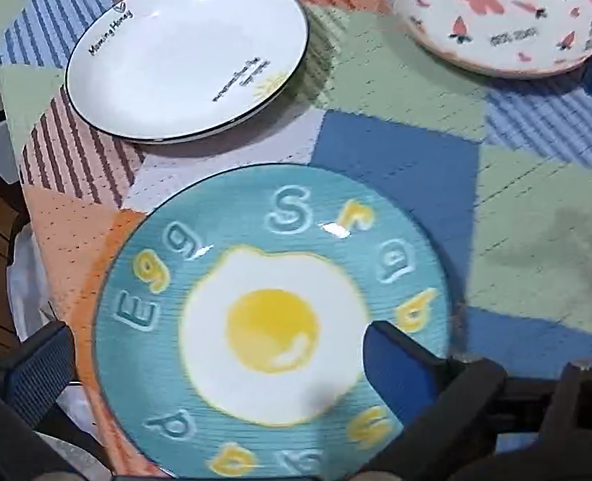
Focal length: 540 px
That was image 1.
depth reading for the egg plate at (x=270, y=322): 0.32 meters
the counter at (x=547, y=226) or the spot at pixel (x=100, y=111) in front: the counter at (x=547, y=226)
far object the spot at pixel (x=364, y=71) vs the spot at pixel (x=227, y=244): the spot at pixel (x=364, y=71)
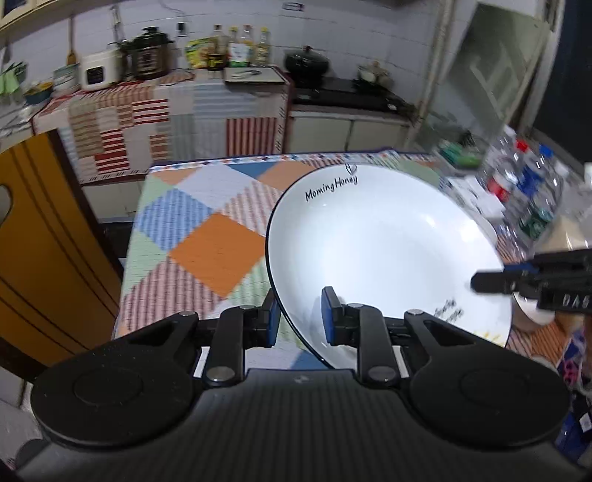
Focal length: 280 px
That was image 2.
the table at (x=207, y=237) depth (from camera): 0.43 meters
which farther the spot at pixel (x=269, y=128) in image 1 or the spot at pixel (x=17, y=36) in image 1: the spot at pixel (x=17, y=36) in image 1
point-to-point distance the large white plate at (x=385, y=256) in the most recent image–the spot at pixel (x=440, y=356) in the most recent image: 0.14 meters
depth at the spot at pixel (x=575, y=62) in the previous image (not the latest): 0.37 meters
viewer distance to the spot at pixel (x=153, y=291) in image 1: 0.32 meters
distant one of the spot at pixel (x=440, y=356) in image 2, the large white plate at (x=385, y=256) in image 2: the large white plate at (x=385, y=256) in image 2
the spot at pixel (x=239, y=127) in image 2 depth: 1.25 meters
